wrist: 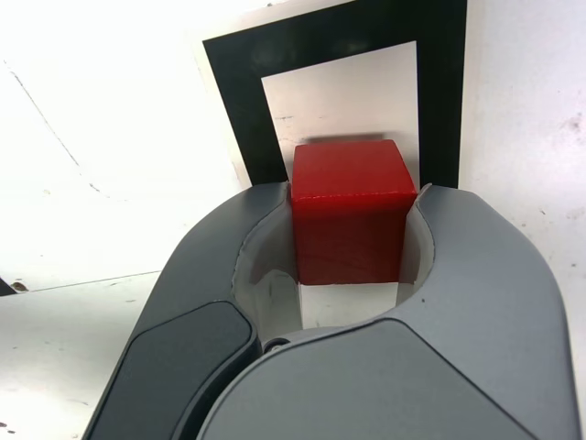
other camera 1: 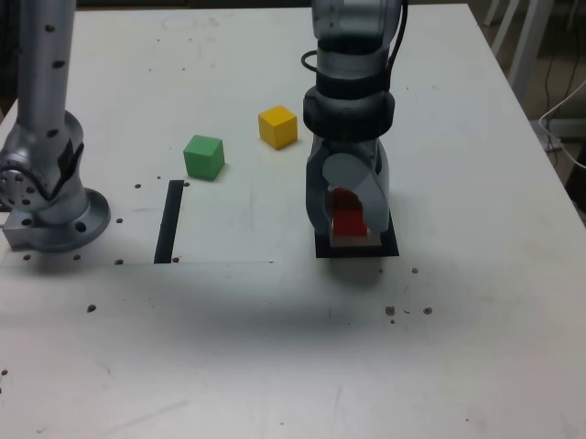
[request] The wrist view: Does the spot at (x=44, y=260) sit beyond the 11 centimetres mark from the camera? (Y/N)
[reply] Y
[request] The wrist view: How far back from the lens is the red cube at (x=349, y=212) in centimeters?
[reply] 11.2 centimetres
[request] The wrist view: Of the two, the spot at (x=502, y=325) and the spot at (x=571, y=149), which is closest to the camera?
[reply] the spot at (x=502, y=325)
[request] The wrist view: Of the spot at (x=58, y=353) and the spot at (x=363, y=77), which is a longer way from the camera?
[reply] the spot at (x=58, y=353)
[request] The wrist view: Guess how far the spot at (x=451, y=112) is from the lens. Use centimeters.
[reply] 15.1 centimetres
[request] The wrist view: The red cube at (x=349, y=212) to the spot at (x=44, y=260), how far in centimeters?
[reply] 18.9 centimetres
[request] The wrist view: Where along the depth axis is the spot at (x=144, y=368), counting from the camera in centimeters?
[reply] 6.5 centimetres
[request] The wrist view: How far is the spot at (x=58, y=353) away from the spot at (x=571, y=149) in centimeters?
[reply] 34.5 centimetres
